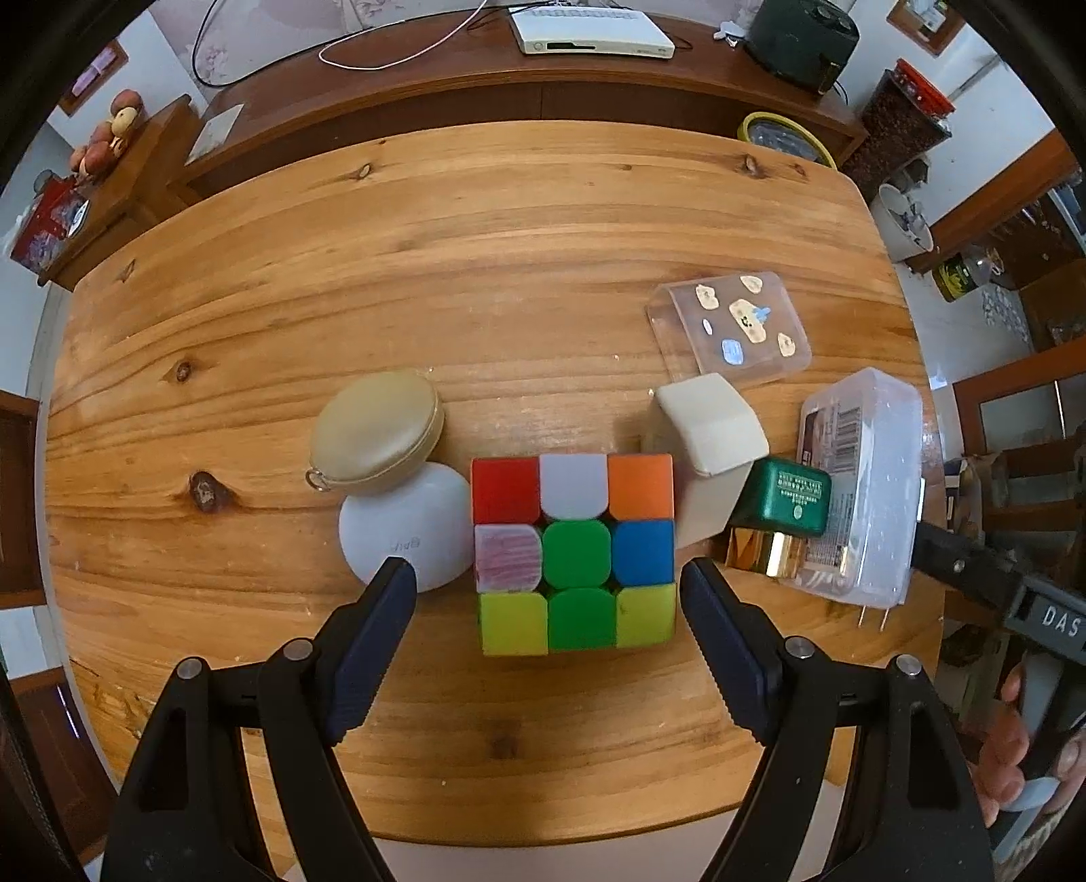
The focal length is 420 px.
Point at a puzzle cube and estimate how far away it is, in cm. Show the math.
Pixel: (576, 552)
Edge pixels: (476, 557), (673, 548)
Apparent span = sqrt((673 - 476)^2 + (557 - 548)^2) = 197 px
Actual span: about 5.1 cm
Distance from the camera = focal length * actual span / apparent span = 420 * 5.1 / 197 = 10.9 cm
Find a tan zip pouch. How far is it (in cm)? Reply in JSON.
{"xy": [376, 431], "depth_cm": 12.8}
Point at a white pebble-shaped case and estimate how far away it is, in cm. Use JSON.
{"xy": [400, 526], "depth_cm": 13.1}
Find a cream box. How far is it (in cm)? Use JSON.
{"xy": [709, 442], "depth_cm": 10.5}
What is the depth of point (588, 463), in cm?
10.7
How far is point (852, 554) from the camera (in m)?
0.11
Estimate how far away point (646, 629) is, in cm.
10.2
